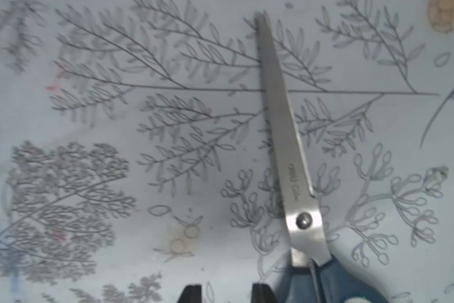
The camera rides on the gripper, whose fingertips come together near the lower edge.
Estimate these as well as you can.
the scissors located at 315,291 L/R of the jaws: right
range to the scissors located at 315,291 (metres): 0.119
